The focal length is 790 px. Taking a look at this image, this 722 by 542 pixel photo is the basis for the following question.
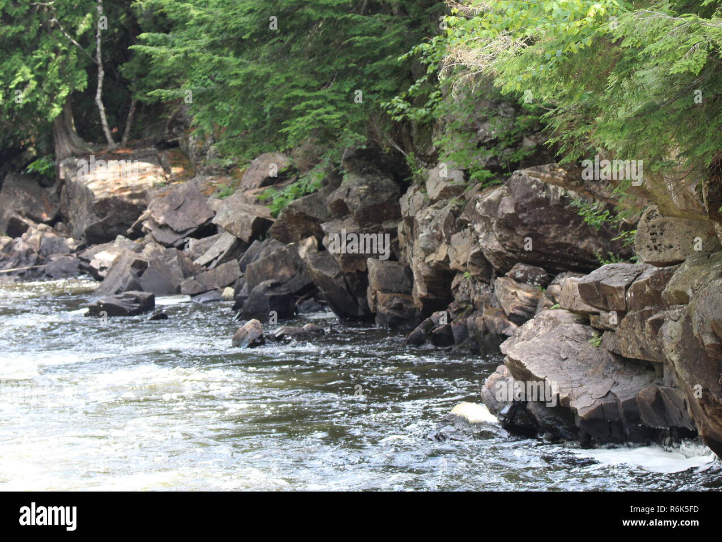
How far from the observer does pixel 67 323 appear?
2123 cm

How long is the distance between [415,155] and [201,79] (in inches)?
227

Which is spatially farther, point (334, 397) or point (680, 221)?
point (334, 397)

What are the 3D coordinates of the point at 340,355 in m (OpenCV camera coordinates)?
(-0.41, 1.68, 15.73)

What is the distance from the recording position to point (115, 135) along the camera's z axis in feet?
139

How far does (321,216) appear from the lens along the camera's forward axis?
2187cm

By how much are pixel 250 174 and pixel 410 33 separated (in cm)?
1333

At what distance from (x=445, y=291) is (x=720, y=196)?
388 inches

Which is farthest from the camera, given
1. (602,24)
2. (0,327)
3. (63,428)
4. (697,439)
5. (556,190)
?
(0,327)

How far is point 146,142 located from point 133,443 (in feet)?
105

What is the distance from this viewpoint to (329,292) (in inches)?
799

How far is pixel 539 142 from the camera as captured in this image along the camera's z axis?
1527cm

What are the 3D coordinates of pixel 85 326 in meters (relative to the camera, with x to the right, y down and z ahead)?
(-7.19, 1.46, 20.65)

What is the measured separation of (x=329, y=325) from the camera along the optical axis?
63.9 feet

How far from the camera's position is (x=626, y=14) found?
6099 millimetres

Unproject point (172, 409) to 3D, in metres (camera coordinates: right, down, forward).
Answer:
(-2.86, 2.10, 12.04)

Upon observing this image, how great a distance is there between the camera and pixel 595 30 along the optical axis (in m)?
6.34

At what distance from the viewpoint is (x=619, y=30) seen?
5993 mm

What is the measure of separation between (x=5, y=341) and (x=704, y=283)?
1612cm

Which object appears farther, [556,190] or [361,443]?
[556,190]

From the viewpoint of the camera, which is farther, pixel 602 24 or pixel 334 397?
pixel 334 397

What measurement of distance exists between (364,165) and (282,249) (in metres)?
3.68

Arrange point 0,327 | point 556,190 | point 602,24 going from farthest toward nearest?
point 0,327
point 556,190
point 602,24
